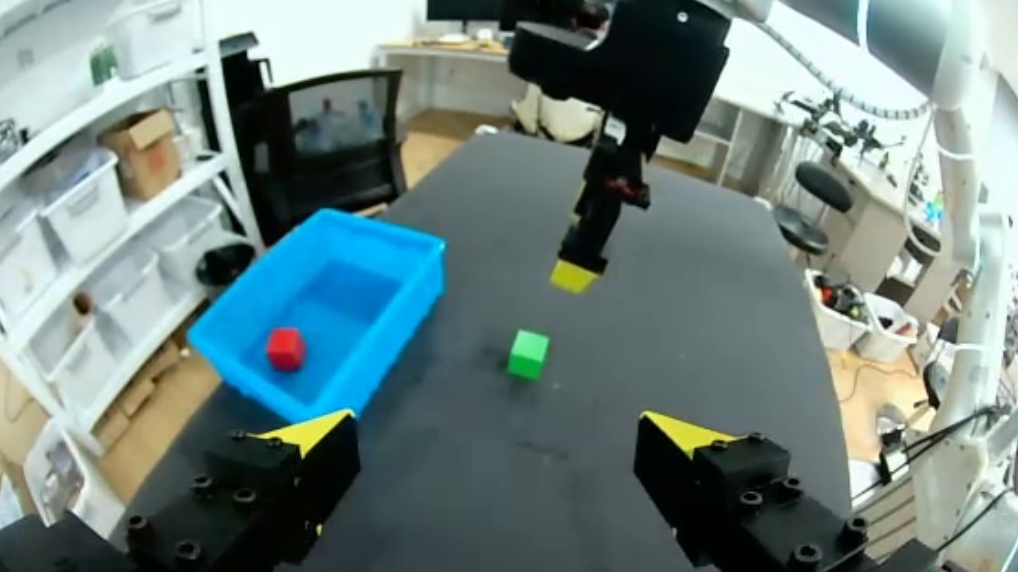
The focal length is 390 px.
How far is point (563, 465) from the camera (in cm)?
28.9
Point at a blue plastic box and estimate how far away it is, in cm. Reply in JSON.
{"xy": [348, 280], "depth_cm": 43.5}
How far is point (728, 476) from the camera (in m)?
0.06
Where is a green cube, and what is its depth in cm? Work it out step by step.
Pixel: (527, 359)
Edges: (522, 377), (534, 333)
Size in the image = √((534 - 522)² + (377 - 333)²) = 46 px
Actual size ≈ 4.3 cm
Depth = focal length × actual size / size in the image = 390 × 4.3 / 46 = 36.5 cm
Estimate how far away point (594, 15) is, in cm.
173.1
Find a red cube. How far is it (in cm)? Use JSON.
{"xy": [287, 348], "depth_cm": 31.6}
